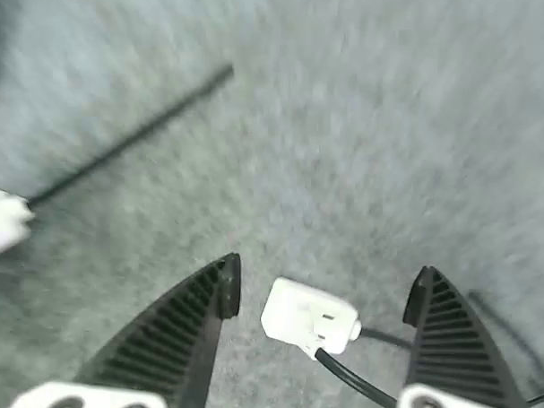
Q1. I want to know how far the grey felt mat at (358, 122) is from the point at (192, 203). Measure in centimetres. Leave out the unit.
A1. 10.7

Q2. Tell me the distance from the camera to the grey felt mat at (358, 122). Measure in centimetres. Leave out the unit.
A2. 23.7

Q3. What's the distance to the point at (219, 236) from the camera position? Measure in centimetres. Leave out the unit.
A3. 23.2

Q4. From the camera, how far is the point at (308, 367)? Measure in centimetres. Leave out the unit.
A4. 24.7

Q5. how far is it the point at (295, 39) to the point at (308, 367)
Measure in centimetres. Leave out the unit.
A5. 19.3

